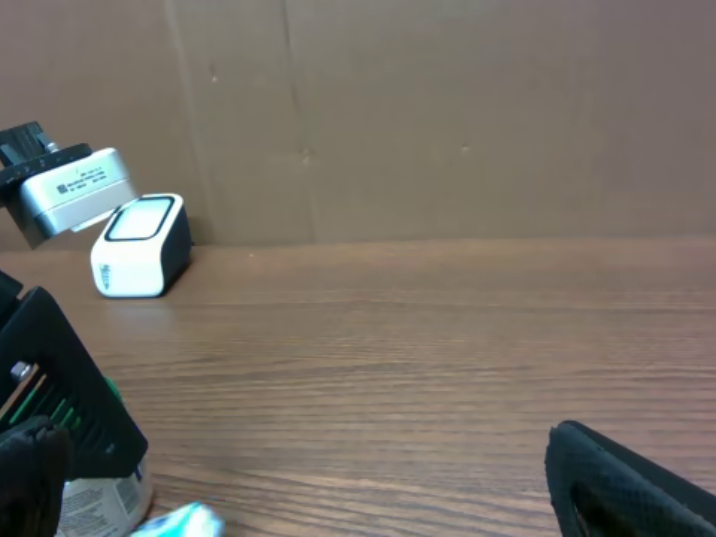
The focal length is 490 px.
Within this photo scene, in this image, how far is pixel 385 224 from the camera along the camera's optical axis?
0.627 meters

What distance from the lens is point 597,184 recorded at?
569 millimetres

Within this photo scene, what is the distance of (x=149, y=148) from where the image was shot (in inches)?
24.64

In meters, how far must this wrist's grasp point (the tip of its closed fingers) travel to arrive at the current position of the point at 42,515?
0.052

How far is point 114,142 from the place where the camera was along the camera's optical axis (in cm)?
62.9

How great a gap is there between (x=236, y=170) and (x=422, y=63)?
26.4 centimetres

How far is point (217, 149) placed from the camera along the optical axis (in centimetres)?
61.3

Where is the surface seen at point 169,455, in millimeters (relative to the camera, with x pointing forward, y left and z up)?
(329, 133, -132)

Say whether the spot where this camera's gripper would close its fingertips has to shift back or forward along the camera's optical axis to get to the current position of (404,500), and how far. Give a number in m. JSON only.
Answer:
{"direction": "forward", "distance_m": 0.194}

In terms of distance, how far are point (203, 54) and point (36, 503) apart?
0.579 m

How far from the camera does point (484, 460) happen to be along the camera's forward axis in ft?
1.022

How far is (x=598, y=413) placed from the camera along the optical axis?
0.340m

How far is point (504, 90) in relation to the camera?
537mm

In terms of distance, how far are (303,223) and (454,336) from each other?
0.947 ft

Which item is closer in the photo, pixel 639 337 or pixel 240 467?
pixel 240 467

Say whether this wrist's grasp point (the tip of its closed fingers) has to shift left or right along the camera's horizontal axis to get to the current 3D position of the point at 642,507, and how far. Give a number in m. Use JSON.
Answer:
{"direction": "right", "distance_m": 0.049}

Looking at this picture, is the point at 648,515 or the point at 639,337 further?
the point at 639,337

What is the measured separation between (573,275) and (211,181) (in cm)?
45.0

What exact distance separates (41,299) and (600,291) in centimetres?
46.9

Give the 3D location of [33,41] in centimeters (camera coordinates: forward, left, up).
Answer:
(58.3, 41.8, 29.4)

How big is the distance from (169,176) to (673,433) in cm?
60.3

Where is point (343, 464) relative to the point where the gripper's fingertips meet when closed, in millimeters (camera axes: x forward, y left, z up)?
(220, 1, -93)

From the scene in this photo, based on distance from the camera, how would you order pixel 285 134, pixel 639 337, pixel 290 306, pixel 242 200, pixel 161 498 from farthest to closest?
pixel 242 200 > pixel 285 134 > pixel 290 306 > pixel 639 337 > pixel 161 498

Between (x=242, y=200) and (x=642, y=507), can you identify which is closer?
(x=642, y=507)

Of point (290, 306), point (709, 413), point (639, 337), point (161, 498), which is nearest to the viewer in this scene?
point (161, 498)

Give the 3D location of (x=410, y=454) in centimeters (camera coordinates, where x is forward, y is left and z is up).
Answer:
(31.9, -3.4, -12.1)

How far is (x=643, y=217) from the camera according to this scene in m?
0.580
